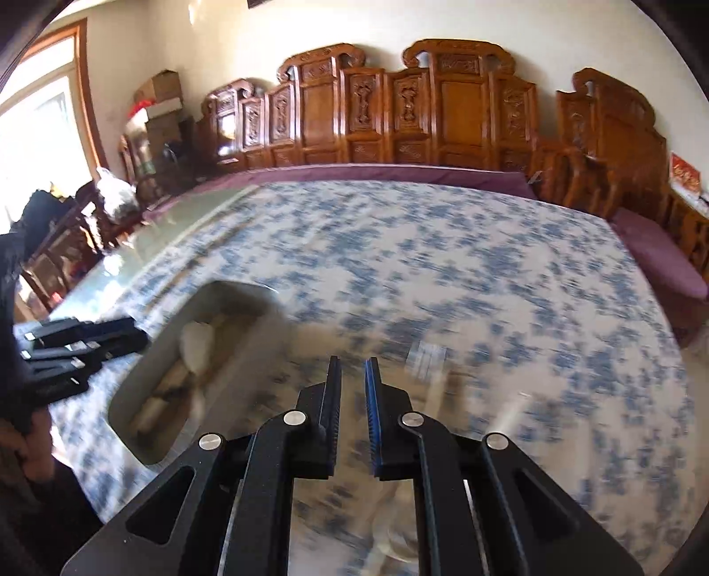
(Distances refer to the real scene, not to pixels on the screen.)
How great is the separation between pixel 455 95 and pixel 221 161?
148.7cm

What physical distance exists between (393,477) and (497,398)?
0.603 ft

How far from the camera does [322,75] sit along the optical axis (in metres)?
1.037

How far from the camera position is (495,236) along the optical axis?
0.391 meters

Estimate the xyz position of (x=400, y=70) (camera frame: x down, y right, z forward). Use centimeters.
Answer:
(-105.0, 21.8, 91.4)

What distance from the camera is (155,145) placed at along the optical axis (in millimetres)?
1300

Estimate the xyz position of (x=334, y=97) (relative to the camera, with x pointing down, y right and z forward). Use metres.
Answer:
(-1.004, -0.093, 1.086)

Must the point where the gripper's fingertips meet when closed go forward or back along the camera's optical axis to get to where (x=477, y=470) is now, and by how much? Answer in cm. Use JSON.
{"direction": "back", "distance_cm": 7.0}

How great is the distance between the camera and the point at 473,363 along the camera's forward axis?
0.233m

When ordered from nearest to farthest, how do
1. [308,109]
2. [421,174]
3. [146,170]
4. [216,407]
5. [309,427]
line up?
[309,427] < [216,407] < [421,174] < [308,109] < [146,170]

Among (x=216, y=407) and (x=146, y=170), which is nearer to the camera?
(x=216, y=407)

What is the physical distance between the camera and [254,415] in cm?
21.9

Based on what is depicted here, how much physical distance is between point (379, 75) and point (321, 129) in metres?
0.412

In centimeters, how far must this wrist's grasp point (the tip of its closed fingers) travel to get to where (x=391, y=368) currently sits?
12.2

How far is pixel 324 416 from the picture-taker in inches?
3.21

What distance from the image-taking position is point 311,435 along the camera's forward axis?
0.241 ft

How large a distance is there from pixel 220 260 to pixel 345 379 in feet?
1.066

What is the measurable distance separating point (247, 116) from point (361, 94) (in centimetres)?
74.2

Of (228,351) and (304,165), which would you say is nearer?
(228,351)

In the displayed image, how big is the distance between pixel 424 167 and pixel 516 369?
1040 mm

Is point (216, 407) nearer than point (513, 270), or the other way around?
point (216, 407)

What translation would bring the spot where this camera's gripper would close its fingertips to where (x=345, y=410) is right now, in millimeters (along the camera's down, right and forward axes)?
(57, -7, 88)

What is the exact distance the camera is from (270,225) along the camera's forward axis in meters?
0.504

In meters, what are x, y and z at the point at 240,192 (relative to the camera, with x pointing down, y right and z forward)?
(-0.315, -0.334, 0.719)

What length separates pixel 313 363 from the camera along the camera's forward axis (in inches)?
10.15

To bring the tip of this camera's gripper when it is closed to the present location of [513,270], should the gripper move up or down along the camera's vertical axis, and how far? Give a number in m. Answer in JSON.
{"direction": "up", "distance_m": 0.076}

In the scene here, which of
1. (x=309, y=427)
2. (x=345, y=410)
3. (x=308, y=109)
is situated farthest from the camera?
(x=308, y=109)
